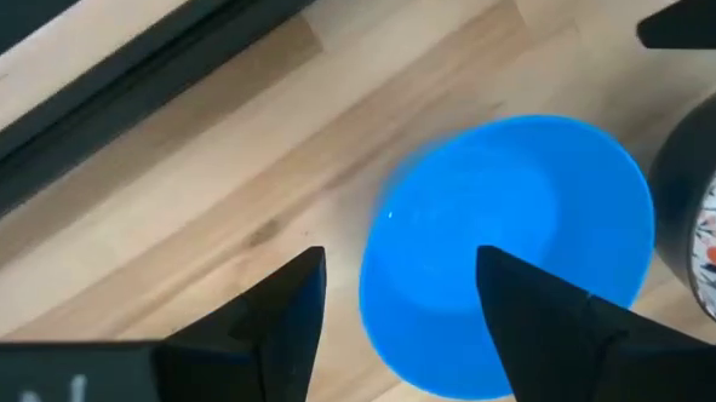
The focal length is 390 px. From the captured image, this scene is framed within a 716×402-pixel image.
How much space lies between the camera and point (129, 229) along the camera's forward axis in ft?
0.530

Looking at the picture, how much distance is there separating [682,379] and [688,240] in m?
0.139

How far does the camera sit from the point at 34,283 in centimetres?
16.2

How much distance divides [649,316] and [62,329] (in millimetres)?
309

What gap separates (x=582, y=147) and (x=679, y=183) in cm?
5.0

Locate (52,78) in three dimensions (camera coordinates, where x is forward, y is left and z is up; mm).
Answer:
(128, 99, 40)

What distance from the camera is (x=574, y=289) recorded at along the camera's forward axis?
0.076 meters

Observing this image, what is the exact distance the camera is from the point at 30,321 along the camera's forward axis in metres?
0.167

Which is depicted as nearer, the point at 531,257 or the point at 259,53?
the point at 259,53

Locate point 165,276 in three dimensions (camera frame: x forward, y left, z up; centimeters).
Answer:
(17.1, 8.3, -3.3)

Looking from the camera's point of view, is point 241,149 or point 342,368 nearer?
point 241,149

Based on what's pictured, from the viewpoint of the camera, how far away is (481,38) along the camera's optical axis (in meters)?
0.161

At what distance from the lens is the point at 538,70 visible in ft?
0.557

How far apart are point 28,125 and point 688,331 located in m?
0.351

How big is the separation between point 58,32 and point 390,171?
127 mm

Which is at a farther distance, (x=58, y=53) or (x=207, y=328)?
(x=58, y=53)

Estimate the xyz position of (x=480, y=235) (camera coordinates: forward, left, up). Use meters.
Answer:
(0.187, -0.059, -0.017)

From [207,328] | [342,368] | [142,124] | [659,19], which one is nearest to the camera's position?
[207,328]

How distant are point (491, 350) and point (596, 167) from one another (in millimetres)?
90

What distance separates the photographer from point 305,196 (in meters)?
0.170

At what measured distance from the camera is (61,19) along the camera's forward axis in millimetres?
127

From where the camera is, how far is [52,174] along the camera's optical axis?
0.456 ft

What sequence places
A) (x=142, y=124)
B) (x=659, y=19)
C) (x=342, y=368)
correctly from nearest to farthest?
(x=659, y=19)
(x=142, y=124)
(x=342, y=368)
